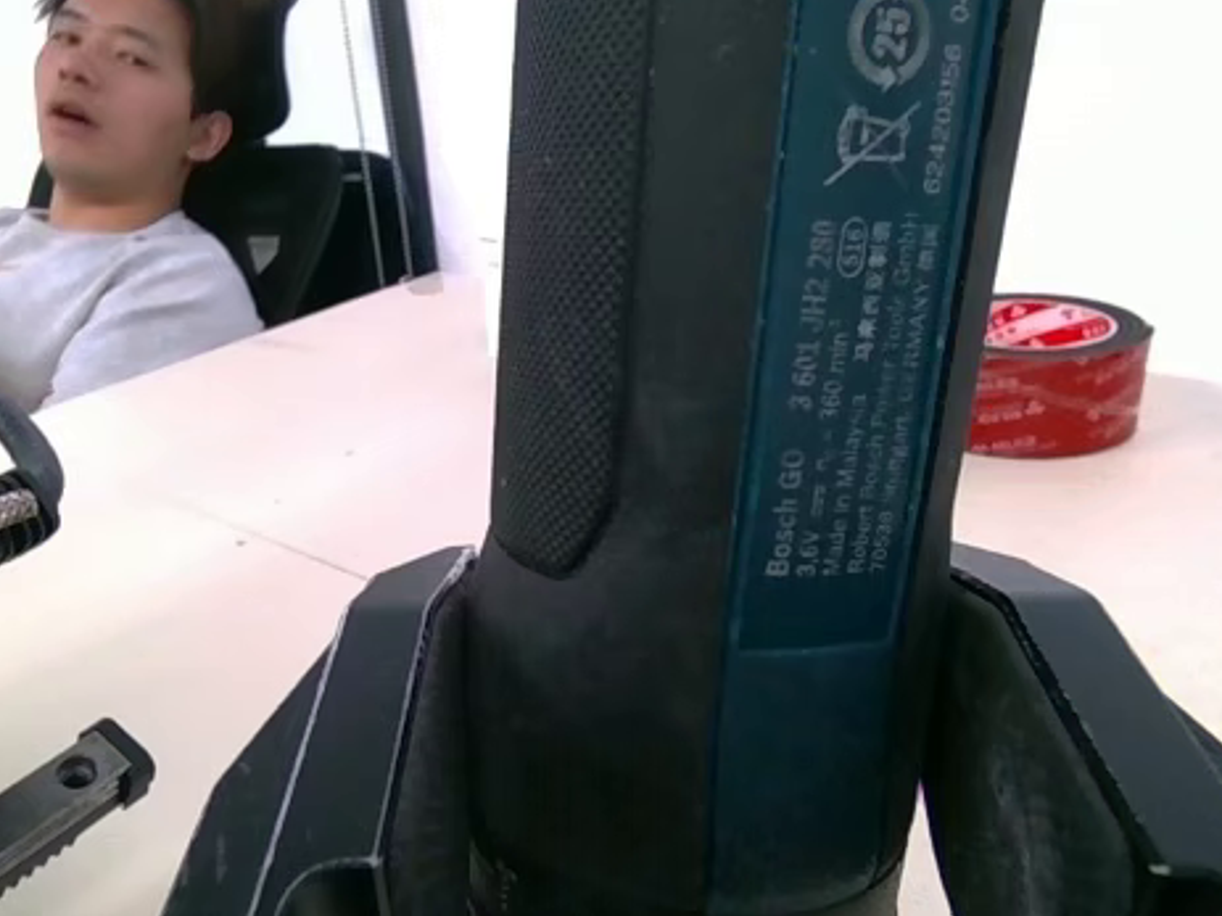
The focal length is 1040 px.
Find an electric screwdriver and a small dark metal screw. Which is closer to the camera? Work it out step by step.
Electric screwdriver: pixel (771, 88), depth ≈ 6.1 cm
Small dark metal screw: pixel (80, 769), depth ≈ 17.3 cm
Compare the depths: 6.1 < 17.3
Answer: electric screwdriver
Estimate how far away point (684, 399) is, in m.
0.066
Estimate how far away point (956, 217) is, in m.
0.065
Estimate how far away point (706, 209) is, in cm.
6.3
